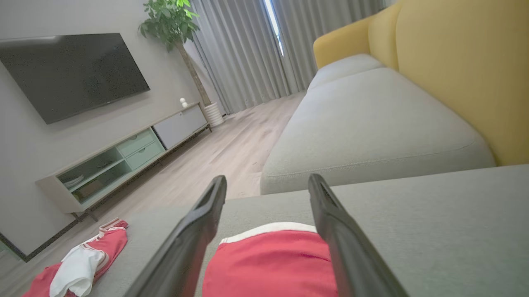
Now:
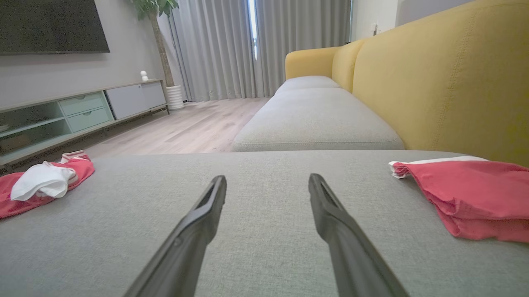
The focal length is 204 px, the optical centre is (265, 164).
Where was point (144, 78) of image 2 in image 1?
[184, 104]
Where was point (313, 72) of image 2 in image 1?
[348, 53]
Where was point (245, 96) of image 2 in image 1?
[280, 96]
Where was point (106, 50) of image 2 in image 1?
[147, 88]
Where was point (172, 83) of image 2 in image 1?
[209, 102]
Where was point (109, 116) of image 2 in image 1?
[160, 148]
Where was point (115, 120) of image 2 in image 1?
[166, 150]
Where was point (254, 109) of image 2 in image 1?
[290, 108]
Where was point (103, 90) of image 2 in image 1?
[151, 126]
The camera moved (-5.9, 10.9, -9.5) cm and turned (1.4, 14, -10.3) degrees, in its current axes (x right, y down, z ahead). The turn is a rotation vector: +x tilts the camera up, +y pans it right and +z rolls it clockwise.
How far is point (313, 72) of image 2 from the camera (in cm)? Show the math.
Same point in image 1: (348, 53)
Lens distortion: small
Corrected for the turn = (348, 53) rotated by (-1.4, -14, 10.3) degrees = (310, 78)
Shift in y = 78 − 72 = 6 px, too small to triangulate
Depth ≈ 259.2 cm
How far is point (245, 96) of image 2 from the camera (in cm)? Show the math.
Same point in image 1: (280, 96)
Lens distortion: small
Corrected for the turn = (280, 96) rotated by (-1.4, -14, 10.3) degrees = (242, 100)
Shift in y = 100 − 96 = 4 px, too small to triangulate
Depth ≈ 376.8 cm
